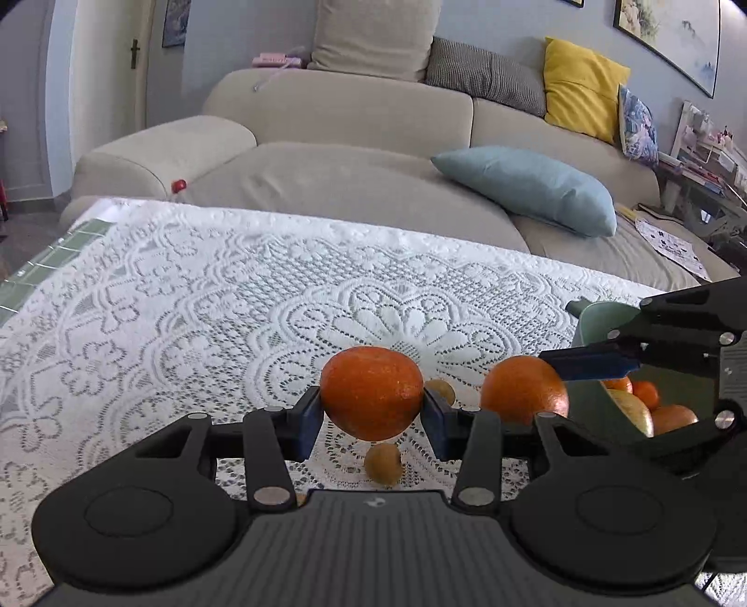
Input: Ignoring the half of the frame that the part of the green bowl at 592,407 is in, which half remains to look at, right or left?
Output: left
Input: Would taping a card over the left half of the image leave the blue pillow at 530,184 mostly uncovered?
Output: yes
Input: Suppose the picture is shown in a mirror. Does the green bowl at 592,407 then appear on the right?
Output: no
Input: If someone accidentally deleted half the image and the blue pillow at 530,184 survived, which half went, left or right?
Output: left
